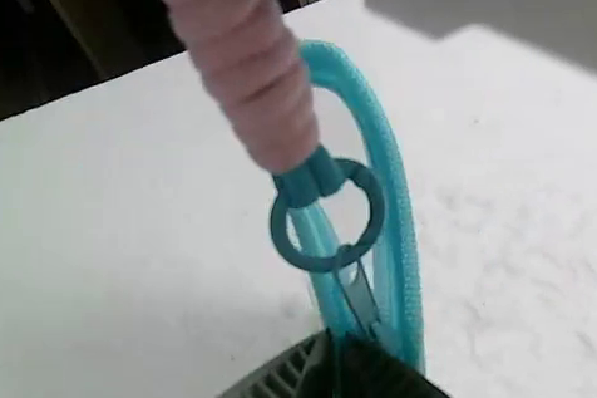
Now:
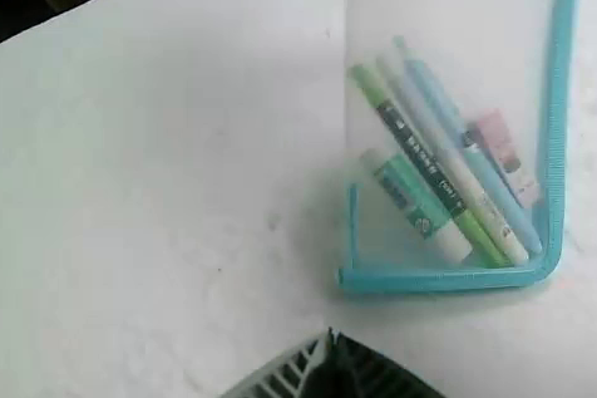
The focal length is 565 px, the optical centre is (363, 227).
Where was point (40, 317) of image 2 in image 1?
[42, 391]
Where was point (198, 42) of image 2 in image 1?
[223, 118]
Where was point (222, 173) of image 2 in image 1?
[238, 253]
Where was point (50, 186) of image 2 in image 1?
[64, 254]
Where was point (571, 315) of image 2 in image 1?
out of view
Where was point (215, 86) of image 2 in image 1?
[236, 163]
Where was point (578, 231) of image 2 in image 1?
out of view
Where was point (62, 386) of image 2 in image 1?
out of view
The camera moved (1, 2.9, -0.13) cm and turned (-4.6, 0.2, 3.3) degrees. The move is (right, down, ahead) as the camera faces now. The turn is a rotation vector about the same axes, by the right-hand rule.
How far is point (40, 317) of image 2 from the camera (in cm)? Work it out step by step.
In image 1: (42, 391)
Lens distortion: small
With the camera's turn undone = (42, 391) rotated by (4.6, -0.2, -3.3) degrees = (55, 361)
Disparity in y = 361 − 317 = 44 px
Pixels from centre = 361 − 227 = 134 px
Depth = (focal length × move down − pixels from centre × move ahead) / disparity = (565 × 2.9 − 134 × (-0.13)) / 44 = (1638.5 − (-17.42)) / 44 = 1655.92 / 44 = 37.6 cm
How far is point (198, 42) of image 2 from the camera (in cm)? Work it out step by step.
In image 1: (223, 118)
Lens distortion: small
With the camera's turn undone = (223, 118) rotated by (4.6, -0.2, -3.3) degrees = (211, 79)
Disparity in y = 79 − 42 = 37 px
Pixels from centre = 79 − 227 = -148 px
Depth = (focal length × move down − pixels from centre × move ahead) / disparity = (565 × 2.9 − (-148) × (-0.13)) / 37 = (1638.5 − 19.24) / 37 = 1619.26 / 37 = 43.8 cm
